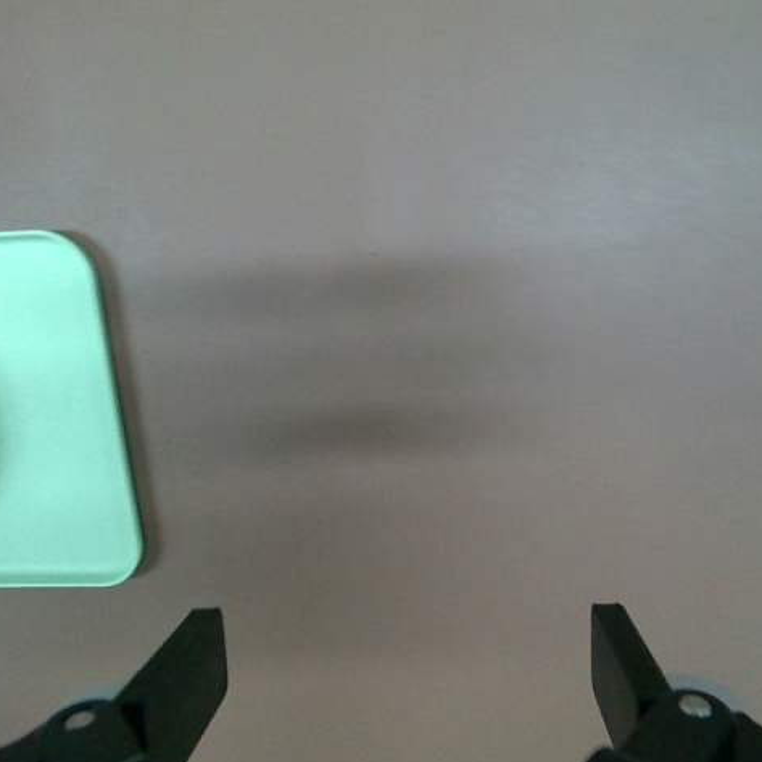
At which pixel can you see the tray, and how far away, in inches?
column 28, row 418, 18.0 inches
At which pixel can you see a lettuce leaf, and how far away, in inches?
I don't see the lettuce leaf anywhere in the frame.
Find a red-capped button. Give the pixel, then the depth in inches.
I can't find the red-capped button in this picture.
